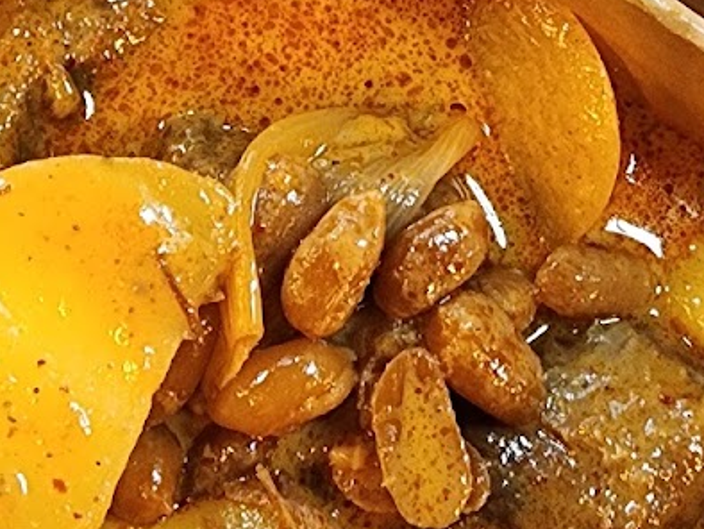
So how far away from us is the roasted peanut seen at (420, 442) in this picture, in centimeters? 28
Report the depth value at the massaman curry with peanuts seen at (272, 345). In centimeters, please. 28
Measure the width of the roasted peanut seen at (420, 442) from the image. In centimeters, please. 1
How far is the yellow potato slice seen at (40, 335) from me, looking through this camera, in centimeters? 27
